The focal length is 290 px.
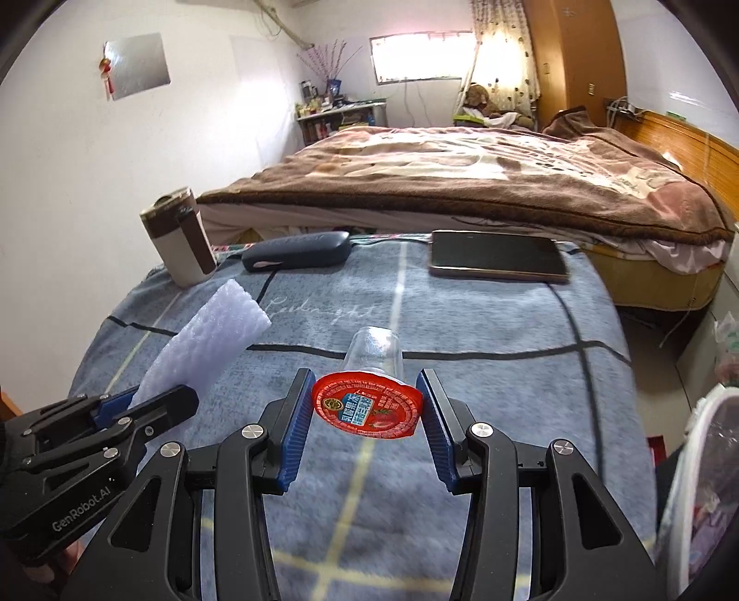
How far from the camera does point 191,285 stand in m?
0.353

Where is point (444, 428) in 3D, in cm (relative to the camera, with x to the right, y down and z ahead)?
(2.6, 3.8, 8.1)

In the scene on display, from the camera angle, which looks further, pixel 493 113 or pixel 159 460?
pixel 493 113

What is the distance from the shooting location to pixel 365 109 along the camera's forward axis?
1.967 metres

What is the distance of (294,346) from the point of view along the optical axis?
0.786 ft

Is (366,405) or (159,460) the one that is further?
(366,405)

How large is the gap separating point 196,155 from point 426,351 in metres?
1.652

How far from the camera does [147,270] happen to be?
3.501ft

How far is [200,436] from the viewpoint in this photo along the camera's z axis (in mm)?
182

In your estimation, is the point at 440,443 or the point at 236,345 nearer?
the point at 440,443

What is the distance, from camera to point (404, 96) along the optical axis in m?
2.077

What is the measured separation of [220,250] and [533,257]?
1.507 ft

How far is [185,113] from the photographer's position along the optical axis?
3.476 ft

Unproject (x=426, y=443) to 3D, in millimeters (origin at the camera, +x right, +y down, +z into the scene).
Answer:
(40, 84, 158)

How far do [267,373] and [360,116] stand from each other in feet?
8.045

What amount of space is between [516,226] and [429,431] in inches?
22.91

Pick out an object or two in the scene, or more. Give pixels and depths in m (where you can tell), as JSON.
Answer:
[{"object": "blue bedspread", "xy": [485, 333], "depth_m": 0.212}, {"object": "dark glasses case", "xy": [296, 252]}, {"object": "phone", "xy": [497, 257], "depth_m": 0.278}, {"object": "small clear jelly cup", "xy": [370, 389]}, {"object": "tumbler", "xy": [178, 236], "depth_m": 0.306}]

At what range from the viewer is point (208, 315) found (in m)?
0.136
